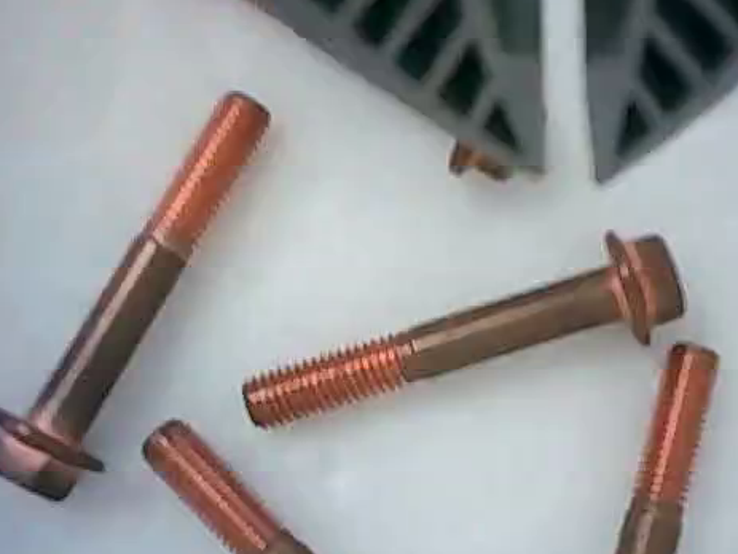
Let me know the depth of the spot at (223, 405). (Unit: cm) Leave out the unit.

27.7

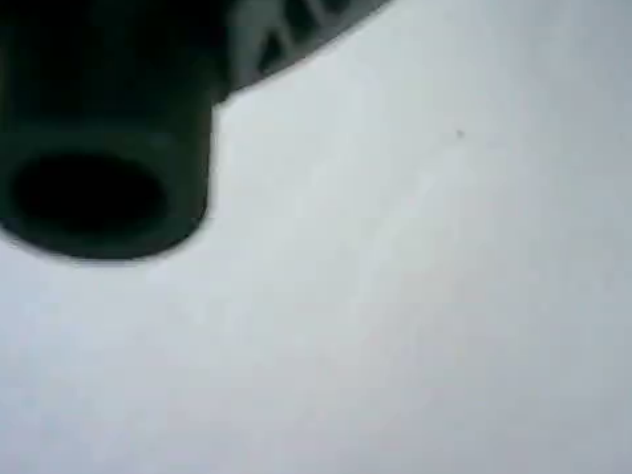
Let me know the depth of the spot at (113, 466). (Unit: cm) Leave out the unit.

26.0

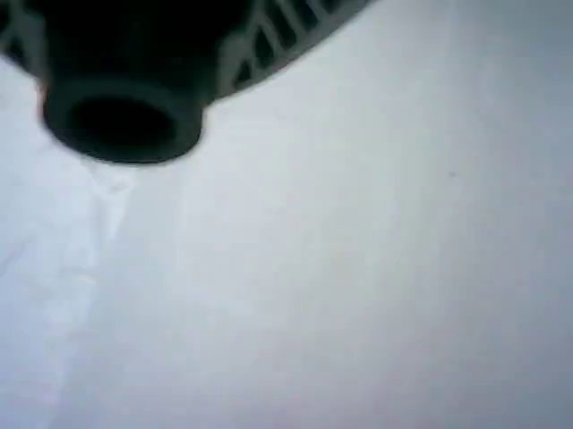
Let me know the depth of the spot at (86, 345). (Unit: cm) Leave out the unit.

26.6

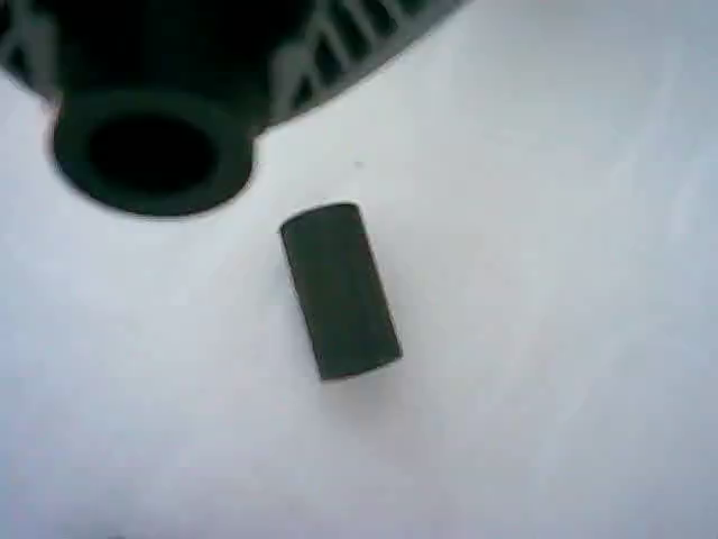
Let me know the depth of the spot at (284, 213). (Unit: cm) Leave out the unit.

24.9

